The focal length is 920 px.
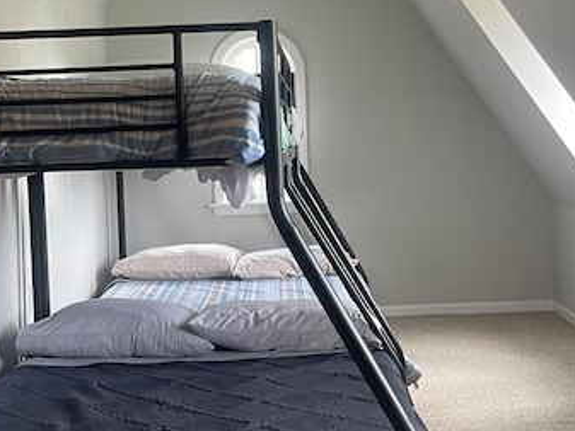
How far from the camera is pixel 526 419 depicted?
3.60 m

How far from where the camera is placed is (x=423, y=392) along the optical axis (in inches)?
157

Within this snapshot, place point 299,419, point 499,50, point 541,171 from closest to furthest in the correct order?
point 299,419
point 499,50
point 541,171

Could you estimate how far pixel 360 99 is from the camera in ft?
18.1

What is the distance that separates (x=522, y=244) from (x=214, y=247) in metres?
1.91

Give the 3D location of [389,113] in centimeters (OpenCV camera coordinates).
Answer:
(62, -62, 551)

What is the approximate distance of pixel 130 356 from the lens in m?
3.24

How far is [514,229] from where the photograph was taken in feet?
18.3

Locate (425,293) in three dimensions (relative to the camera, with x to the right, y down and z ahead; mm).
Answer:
(838, 473, 5614)

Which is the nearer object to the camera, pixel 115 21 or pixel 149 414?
pixel 149 414

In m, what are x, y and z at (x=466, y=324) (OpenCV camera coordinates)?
(1.02, 0.62, 5.29)

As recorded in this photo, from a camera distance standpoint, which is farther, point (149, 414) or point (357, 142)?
point (357, 142)

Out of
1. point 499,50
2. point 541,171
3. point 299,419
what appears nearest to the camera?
point 299,419

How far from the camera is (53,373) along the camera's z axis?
10.0 ft

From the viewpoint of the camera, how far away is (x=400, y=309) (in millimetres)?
5595

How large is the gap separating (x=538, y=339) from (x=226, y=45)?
2435 millimetres

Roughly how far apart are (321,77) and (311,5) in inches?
17.0

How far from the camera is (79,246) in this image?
4.45 meters

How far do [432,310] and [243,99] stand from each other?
3.81 meters

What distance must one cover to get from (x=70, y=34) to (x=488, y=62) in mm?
3079

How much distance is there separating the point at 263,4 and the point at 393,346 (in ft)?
9.39

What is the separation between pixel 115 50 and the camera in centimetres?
554
